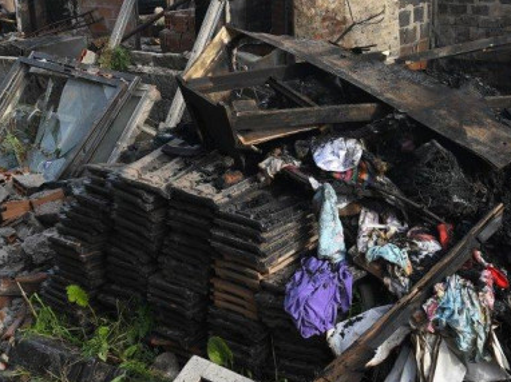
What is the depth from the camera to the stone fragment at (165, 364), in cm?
415.2
